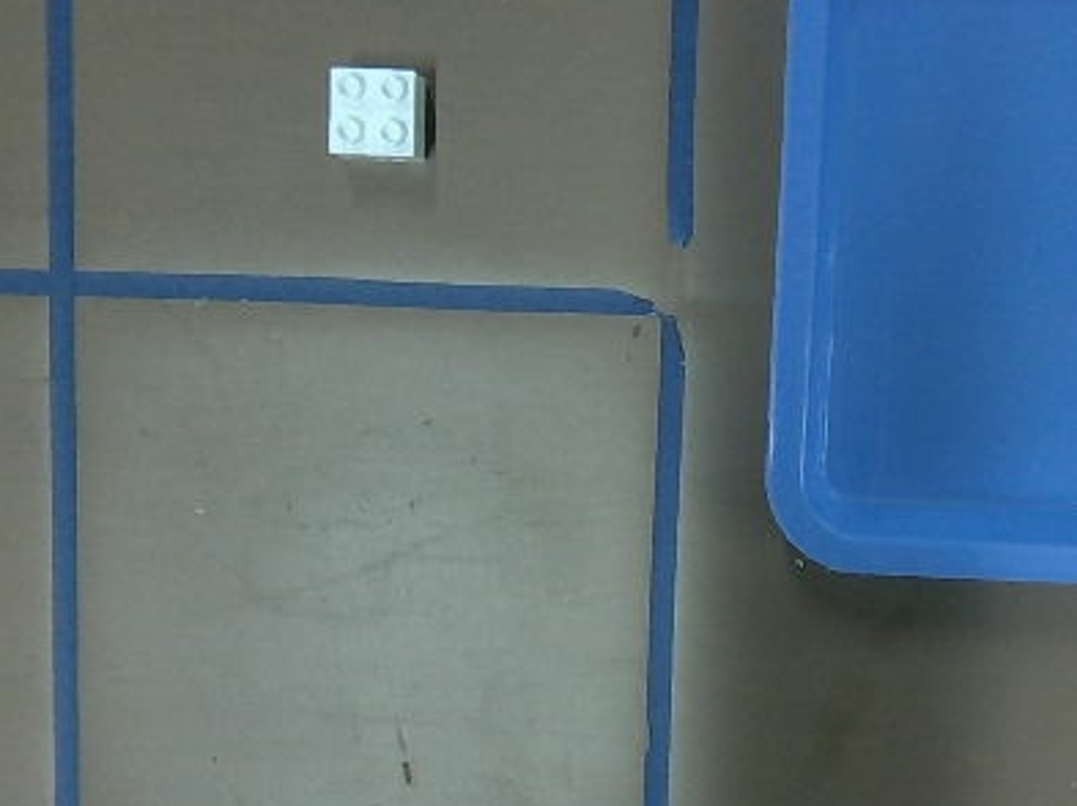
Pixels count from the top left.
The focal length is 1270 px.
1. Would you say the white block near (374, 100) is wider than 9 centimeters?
no
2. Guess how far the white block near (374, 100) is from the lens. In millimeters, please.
476 millimeters
